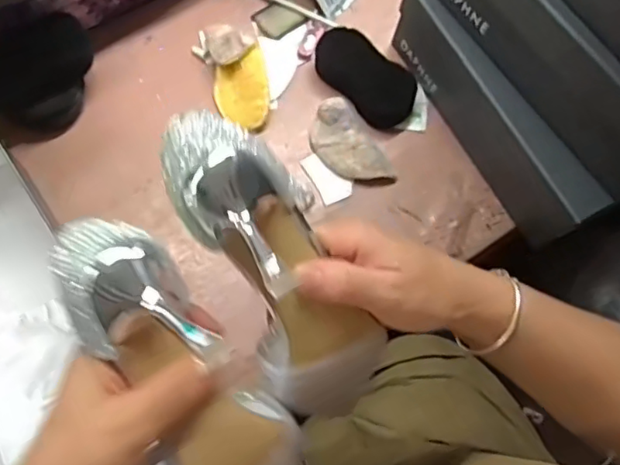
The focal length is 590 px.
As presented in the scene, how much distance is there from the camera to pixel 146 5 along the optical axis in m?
0.706

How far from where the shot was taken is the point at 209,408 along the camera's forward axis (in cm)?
29.9

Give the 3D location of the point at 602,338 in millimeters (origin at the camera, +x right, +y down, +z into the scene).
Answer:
(176, 65, 372)

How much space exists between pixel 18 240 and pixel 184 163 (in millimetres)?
340

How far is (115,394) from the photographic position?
278mm

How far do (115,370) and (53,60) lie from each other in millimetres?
457

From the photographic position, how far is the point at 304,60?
69.6cm

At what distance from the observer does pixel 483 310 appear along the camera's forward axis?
1.148 ft

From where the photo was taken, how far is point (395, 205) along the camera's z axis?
654 millimetres

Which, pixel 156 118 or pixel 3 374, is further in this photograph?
pixel 156 118

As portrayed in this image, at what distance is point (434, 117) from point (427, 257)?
39.5cm

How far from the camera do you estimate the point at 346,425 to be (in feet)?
2.005

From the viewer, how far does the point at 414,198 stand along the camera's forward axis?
65.8 cm

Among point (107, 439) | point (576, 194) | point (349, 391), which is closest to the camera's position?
point (107, 439)

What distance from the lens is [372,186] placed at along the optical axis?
2.151 ft

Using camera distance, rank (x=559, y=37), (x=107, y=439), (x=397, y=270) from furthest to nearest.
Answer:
(x=559, y=37)
(x=397, y=270)
(x=107, y=439)

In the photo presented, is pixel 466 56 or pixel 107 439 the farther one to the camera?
pixel 466 56

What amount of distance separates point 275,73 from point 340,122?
0.323 ft

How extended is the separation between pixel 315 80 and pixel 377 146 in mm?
107

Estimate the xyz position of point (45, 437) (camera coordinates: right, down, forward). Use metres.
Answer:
(-0.129, 0.100, 0.270)

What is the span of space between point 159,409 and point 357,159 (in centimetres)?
42.3

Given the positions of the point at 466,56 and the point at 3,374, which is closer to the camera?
the point at 3,374

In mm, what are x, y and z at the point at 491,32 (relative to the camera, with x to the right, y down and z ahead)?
(171, -190, 590)
